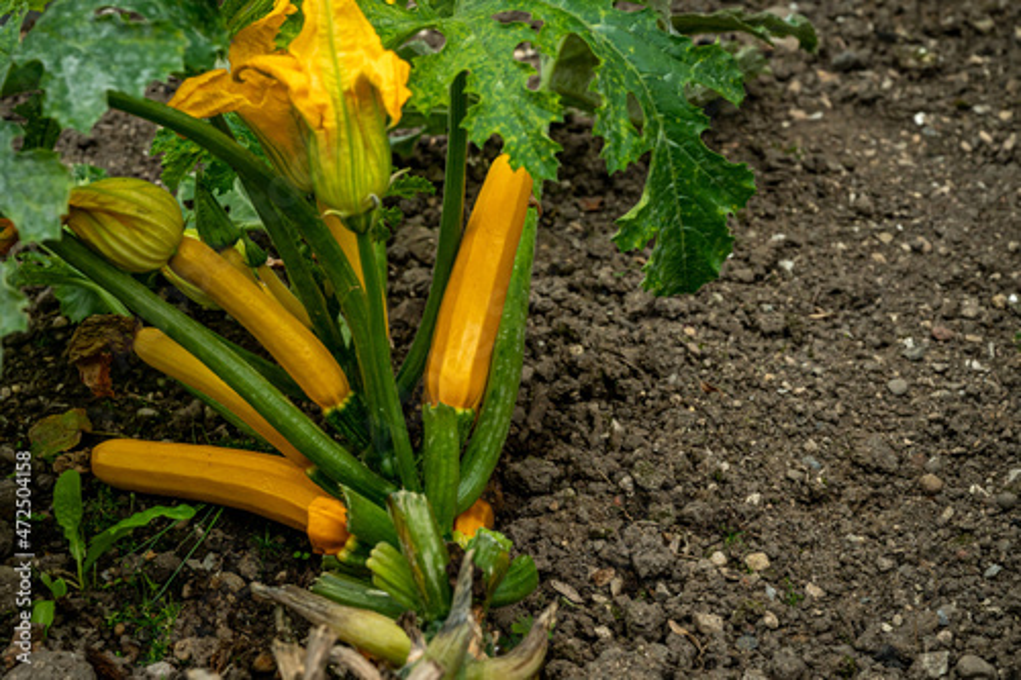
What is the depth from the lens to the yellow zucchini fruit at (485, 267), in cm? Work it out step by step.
Edges: (506, 154), (447, 405)
Actual size parallel to the image plane ~ 16.1 cm
Size in the image = sqrt((506 - 447)**2 + (405 - 154)**2) = 258 px
Focal length ~ 2250 px
Depth = focal length * actual size / size in the image = 2250 * 16.1 / 258 = 140.4 cm
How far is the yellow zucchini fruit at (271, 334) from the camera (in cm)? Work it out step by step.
Edges: (180, 243), (348, 399)
Actual size parallel to the image plane ~ 14.1 cm
Size in the image = sqrt((348 - 180)**2 + (399 - 243)**2) = 229 px
Depth = focal length * actual size / size in the image = 2250 * 14.1 / 229 = 138.5 cm
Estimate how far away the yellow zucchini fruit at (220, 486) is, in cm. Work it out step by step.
Edges: (91, 450), (347, 531)
Actual size parallel to the image plane ~ 16.8 cm
Size in the image = sqrt((347 - 91)**2 + (531 - 450)**2) = 269 px
Depth = focal length * actual size / size in the image = 2250 * 16.8 / 269 = 140.5 cm
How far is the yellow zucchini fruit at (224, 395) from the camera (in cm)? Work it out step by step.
Edges: (135, 334), (310, 465)
Actual size parallel to the image plane ~ 13.7 cm
Size in the image = sqrt((310 - 135)**2 + (465 - 334)**2) = 219 px
Depth = focal length * actual size / size in the image = 2250 * 13.7 / 219 = 140.8 cm
